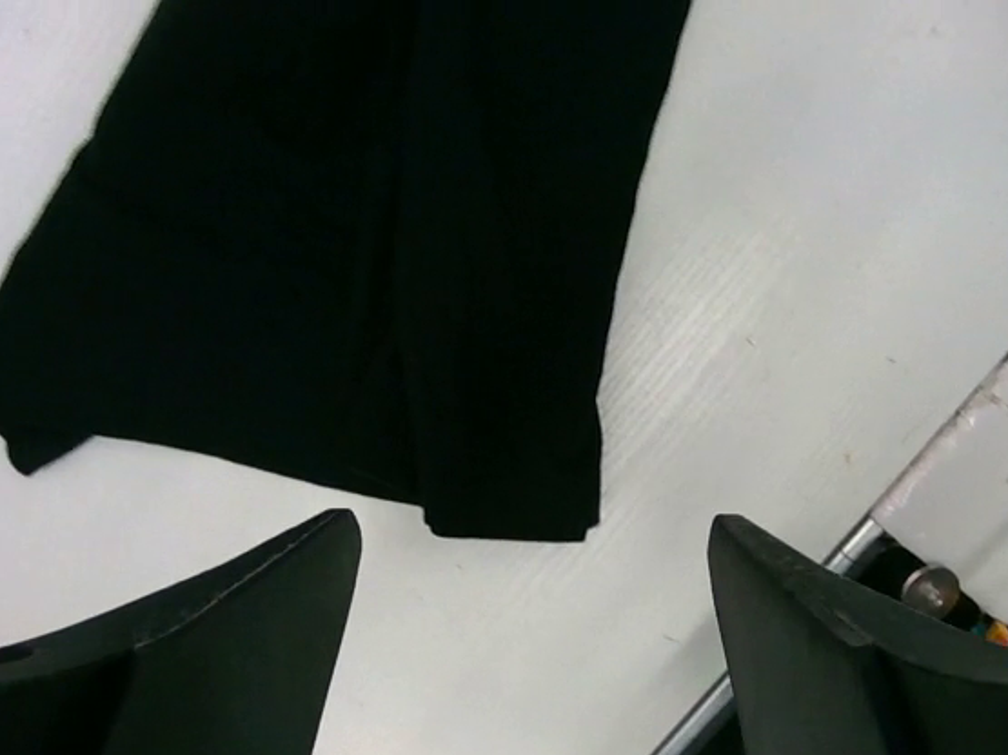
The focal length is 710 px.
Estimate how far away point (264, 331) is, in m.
0.290
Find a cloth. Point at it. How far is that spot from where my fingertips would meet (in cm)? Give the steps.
Where the fingertips would meet: at (532, 528), depth: about 14.9 cm
Cloth: at (322, 258), depth: about 28.2 cm
Forward = object depth - fingertip depth = 28.2 - 14.9 = 13.3 cm
Right of the fingertips: about -8.9 cm
Down from the fingertips: about -9.2 cm
Distance = sqrt(forward^2 + right^2 + down^2) = sqrt(13.3^2 + (-8.9)^2 + (-9.2)^2) = 18.5 cm
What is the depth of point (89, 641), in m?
0.080
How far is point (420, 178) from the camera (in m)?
0.273
